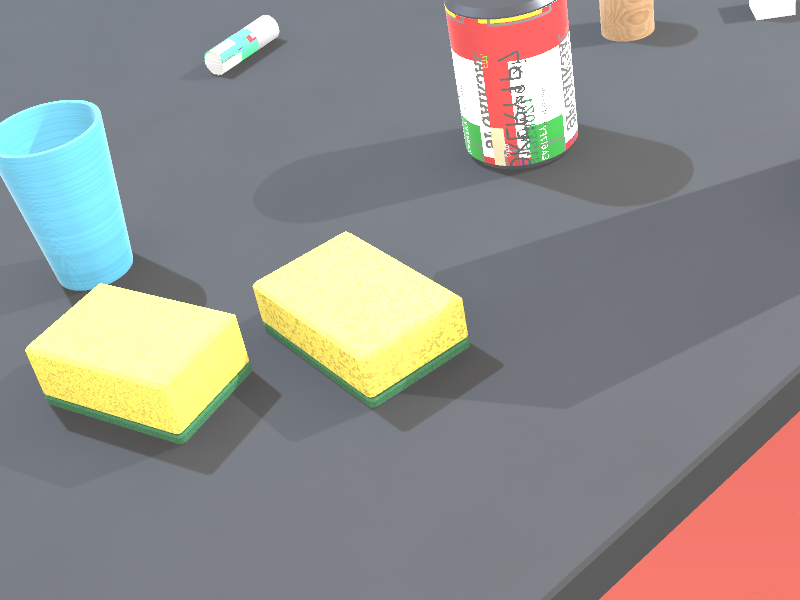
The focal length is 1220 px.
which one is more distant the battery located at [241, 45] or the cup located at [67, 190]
battery
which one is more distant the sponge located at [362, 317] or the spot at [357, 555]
sponge located at [362, 317]
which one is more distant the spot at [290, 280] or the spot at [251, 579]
spot at [290, 280]
